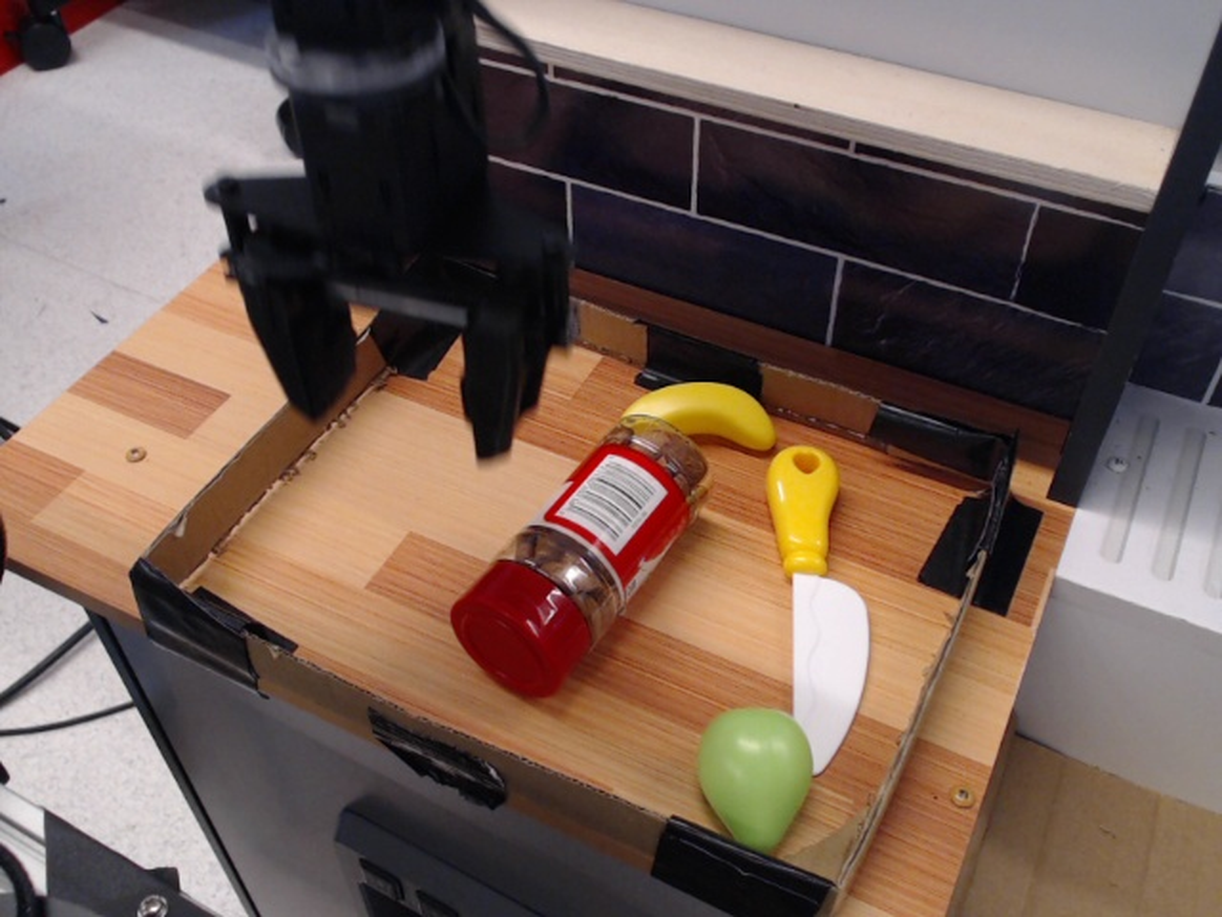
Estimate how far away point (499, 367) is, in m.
0.295
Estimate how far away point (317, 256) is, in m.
0.312
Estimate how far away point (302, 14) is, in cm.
24.9
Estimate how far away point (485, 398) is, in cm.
30.5
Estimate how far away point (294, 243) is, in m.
0.311
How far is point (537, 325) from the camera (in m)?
0.294
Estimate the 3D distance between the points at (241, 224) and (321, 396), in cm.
5.3
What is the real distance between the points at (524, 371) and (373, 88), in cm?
8.1
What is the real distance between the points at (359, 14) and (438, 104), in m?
0.036
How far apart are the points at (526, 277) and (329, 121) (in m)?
0.059
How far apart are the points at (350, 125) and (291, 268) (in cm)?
5.7
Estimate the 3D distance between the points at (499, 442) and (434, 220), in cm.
6.3
